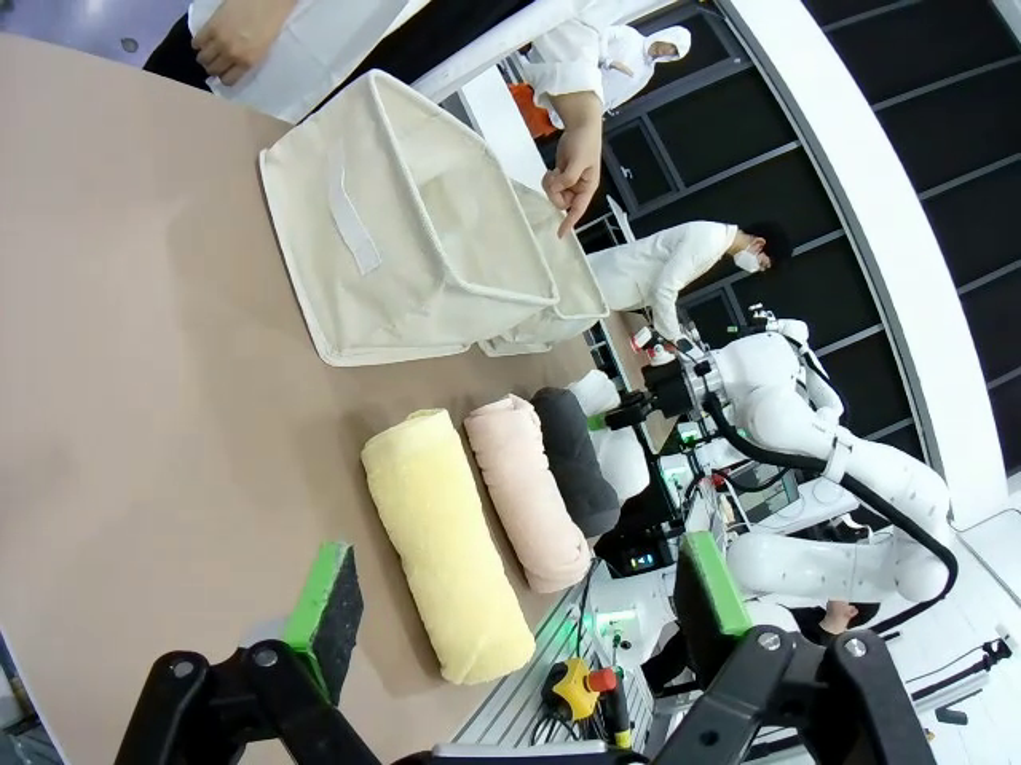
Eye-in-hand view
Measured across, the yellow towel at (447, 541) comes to 0.075 m.
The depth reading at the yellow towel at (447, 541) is 0.424 m.
